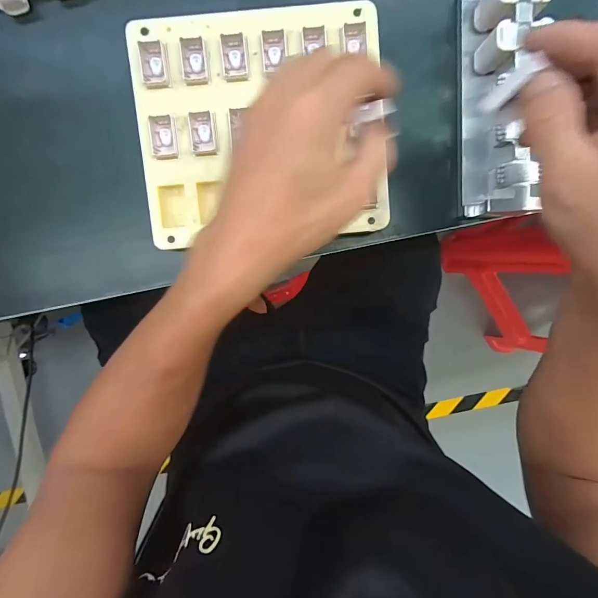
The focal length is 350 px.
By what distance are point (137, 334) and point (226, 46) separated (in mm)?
236

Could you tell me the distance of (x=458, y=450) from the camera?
3.516 ft

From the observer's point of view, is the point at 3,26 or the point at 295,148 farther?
the point at 3,26

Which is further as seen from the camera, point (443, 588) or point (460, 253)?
point (460, 253)

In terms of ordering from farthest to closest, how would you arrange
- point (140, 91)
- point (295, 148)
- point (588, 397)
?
1. point (140, 91)
2. point (588, 397)
3. point (295, 148)

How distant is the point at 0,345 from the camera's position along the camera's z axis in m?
0.908

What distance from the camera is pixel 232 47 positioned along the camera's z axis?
281 millimetres

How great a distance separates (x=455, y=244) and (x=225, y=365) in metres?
0.867

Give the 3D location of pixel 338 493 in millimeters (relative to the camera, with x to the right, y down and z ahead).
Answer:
(28, 137, 247)

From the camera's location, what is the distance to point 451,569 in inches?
7.45

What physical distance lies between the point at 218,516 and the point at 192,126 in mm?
288

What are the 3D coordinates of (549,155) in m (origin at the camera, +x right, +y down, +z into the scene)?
(0.135, -0.077, 0.189)

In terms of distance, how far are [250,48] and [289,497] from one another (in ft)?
1.111

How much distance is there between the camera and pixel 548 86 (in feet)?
0.600

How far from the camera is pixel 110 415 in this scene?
0.234m

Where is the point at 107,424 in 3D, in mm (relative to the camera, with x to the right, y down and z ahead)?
(-127, 83, 233)

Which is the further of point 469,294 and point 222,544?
point 469,294

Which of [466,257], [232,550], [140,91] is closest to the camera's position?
[232,550]

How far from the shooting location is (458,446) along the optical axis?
1074 mm

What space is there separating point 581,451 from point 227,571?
271 millimetres

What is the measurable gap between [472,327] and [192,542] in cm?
109.1

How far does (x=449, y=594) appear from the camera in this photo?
0.177 m

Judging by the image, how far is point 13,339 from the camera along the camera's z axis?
937 millimetres
